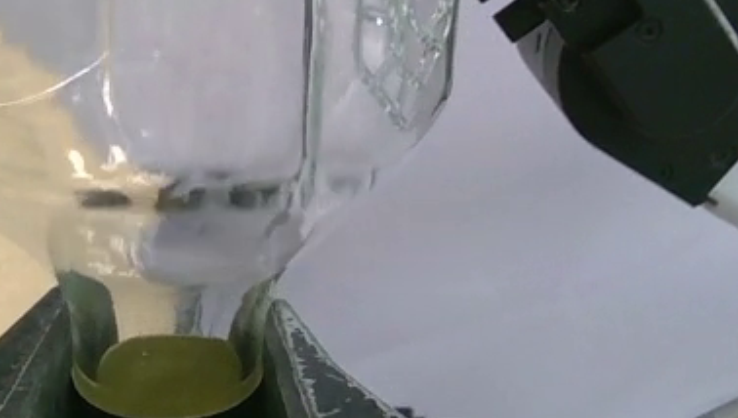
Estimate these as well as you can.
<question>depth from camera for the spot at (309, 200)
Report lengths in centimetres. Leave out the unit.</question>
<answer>10.3</answer>
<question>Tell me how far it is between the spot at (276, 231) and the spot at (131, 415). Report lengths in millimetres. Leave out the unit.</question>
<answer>33</answer>
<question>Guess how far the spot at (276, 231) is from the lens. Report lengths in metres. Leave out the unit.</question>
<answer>0.102</answer>
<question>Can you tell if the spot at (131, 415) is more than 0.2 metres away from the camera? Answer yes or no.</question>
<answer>No.</answer>
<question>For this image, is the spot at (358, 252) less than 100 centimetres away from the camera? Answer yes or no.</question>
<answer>Yes.</answer>
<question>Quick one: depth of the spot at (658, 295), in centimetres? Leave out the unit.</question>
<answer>64.3</answer>
